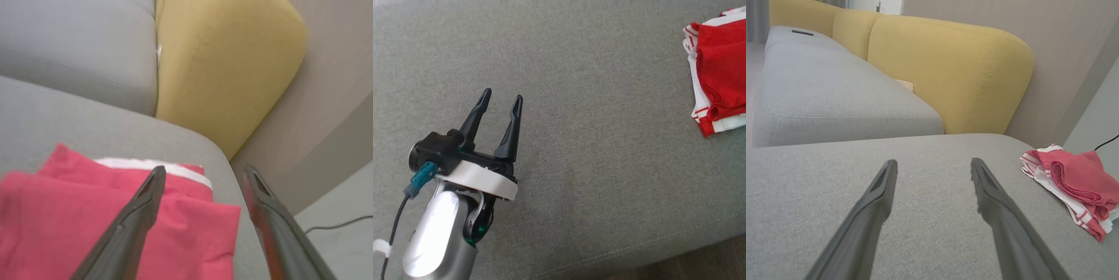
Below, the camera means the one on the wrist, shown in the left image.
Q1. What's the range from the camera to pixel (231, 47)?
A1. 44.1 cm

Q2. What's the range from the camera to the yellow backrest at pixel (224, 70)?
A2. 47.1 cm

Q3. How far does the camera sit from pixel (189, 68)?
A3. 48.4 cm

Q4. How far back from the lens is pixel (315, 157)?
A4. 45.2 cm

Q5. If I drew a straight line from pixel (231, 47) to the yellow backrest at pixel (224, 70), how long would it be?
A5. 5.1 cm

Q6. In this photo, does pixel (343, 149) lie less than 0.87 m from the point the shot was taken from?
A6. Yes

